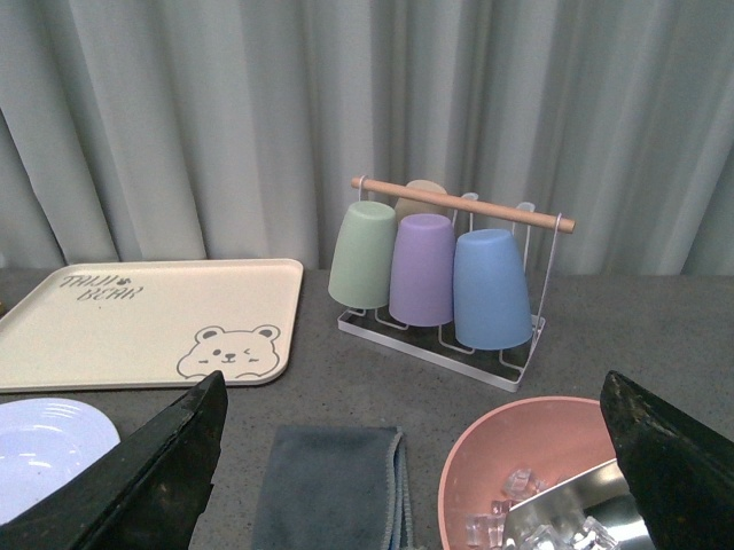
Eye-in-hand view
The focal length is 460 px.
Q1. What distance separates pixel 179,479 from the camera?
[a] 8 mm
[b] 18 mm
[c] 79 mm
[d] 37 mm
A1. c

Q2. Is pixel 70,108 in excess of 260 mm from the lens?
[a] Yes
[b] No
A2. a

Q3. I want the one farther from the camera, pixel 658,44 or pixel 717,487.
[a] pixel 658,44
[b] pixel 717,487
A3. a

Q4. At what distance from the camera does pixel 236,190 appear?
[a] 357 mm
[b] 659 mm
[c] 193 mm
[d] 1216 mm
A4. b

Q5. Range to pixel 624,188?
[a] 326 mm
[b] 1309 mm
[c] 653 mm
[d] 2622 mm
A5. c

